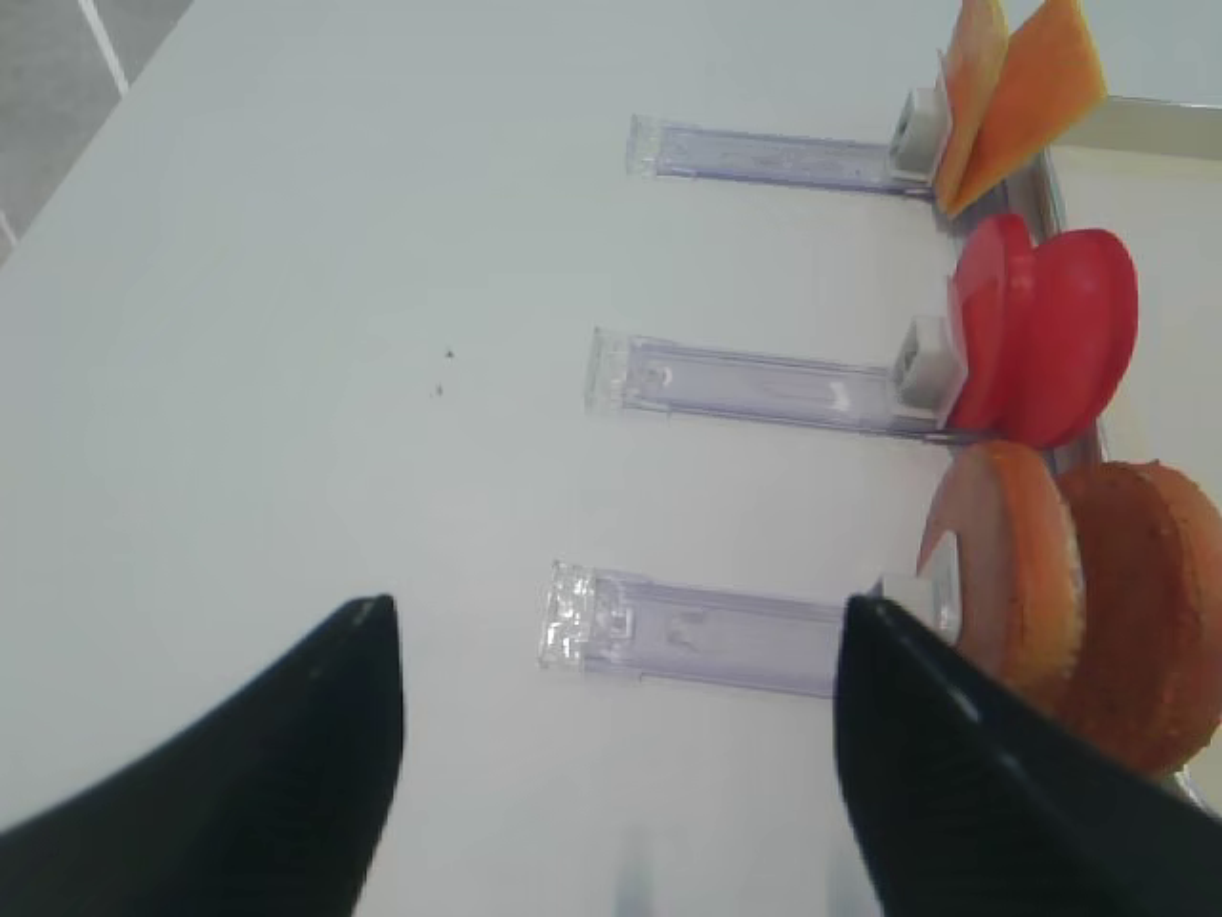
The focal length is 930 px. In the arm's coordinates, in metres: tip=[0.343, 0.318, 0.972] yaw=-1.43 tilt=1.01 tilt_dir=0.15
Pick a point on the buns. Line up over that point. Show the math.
Buns: pixel (1098, 595)
Where the gripper would land: (627, 907)
Gap right in the picture ~ 0.138 m
Gap up in the picture ~ 0.070 m
Picture right, in the arm's axes = (cos(yaw), sin(yaw)) = (cos(-1.43), sin(-1.43)) = (0.140, -0.990)
Picture up, in the arm's axes = (-sin(yaw), cos(yaw)) = (0.990, 0.140)
Move = gap right * picture right + gap up * picture up = 0.138 * (0.140, -0.990) + 0.070 * (0.990, 0.140) = (0.089, -0.127) m
Target = tip + move = (0.343, 0.318) + (0.089, -0.127) = (0.432, 0.191) m
Distance to move = sqrt(0.089**2 + (-0.127)**2) = 0.155 m
Already lined up (within 0.02 m)? 0.155 >= 0.02, so no
